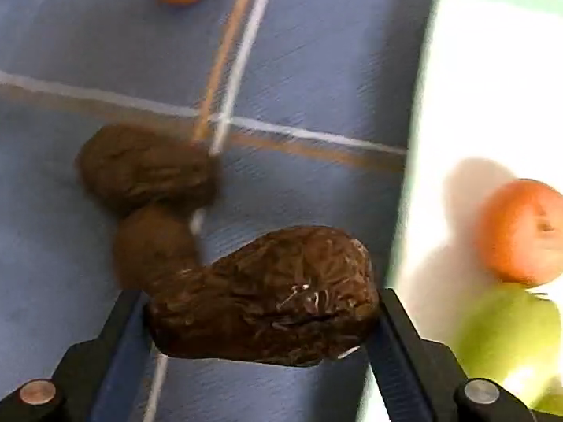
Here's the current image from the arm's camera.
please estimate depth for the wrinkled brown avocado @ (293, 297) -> 0.097 m
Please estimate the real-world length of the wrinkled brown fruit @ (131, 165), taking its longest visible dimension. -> 0.055 m
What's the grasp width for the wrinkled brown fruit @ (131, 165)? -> 0.029 m
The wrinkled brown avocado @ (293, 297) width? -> 0.027 m
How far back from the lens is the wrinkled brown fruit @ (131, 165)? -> 0.177 m
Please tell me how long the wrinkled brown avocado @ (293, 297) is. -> 0.051 m
